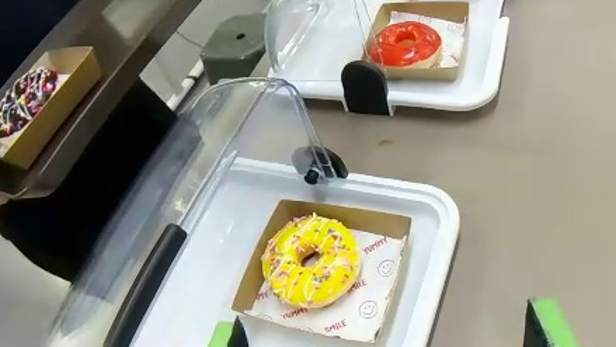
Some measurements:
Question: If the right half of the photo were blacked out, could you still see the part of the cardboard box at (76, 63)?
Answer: yes

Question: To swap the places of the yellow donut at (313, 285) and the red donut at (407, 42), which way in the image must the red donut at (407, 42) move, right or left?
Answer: left

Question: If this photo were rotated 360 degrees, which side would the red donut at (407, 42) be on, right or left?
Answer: right

